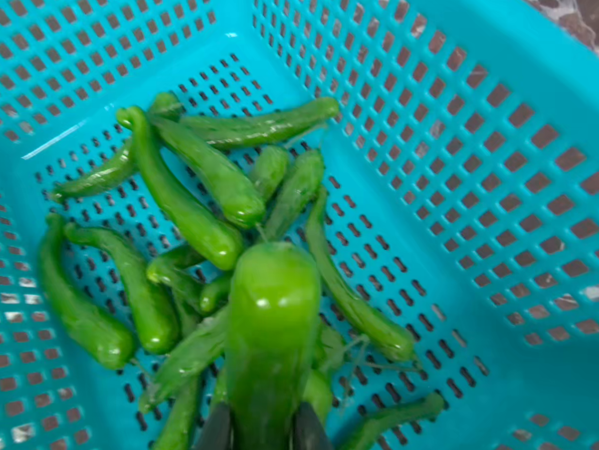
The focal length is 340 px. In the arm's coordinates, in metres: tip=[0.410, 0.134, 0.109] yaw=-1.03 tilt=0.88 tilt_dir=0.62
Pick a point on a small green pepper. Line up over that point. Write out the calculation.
Small green pepper: pixel (209, 234)
Spot straight below the gripper: (261, 419)
Gap right in the image ≈ -0.033 m
Gap up in the image ≈ 0.076 m
Image right, in the arm's axes = (cos(yaw), sin(yaw)) = (cos(-1.03), sin(-1.03)) = (0.515, -0.857)
Image up, in the arm's axes = (-sin(yaw), cos(yaw)) = (0.857, 0.515)
Move = gap right × image right + gap up × image up = -0.033 × (0.515, -0.857) + 0.076 × (0.857, 0.515) = (0.048, 0.067) m
New position = tip + move = (0.410, 0.134) + (0.048, 0.067) = (0.458, 0.201) m
Length of the move = √(0.048² + 0.067²) = 0.082 m
Lined up to begin with (within 0.02 m)? 0.082 ≥ 0.02, so no
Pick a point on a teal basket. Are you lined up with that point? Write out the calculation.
Teal basket: pixel (538, 226)
Spot straight below the gripper: (261, 419)
Gap right in the image ≈ 0.112 m
Gap up in the image ≈ 0.066 m
Image right, in the arm's axes = (cos(yaw), sin(yaw)) = (cos(-1.03), sin(-1.03)) = (0.515, -0.857)
Image up, in the arm's axes = (-sin(yaw), cos(yaw)) = (0.857, 0.515)
Move = gap right × image right + gap up × image up = 0.112 × (0.515, -0.857) + 0.066 × (0.857, 0.515) = (0.114, -0.062) m
New position = tip + move = (0.410, 0.134) + (0.114, -0.062) = (0.524, 0.072) m
Length of the move = √(0.114² + (-0.062)²) = 0.130 m
Lined up (within 0.02 m)? 0.130 ≥ 0.02, so no
